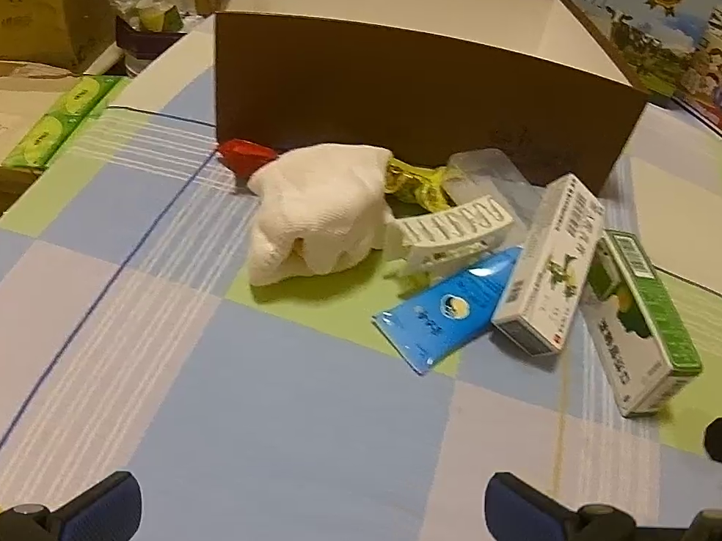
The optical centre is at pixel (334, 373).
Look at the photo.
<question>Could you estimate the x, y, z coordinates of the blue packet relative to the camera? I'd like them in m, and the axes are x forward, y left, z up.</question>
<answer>(0.332, -0.082, 0.019)</answer>
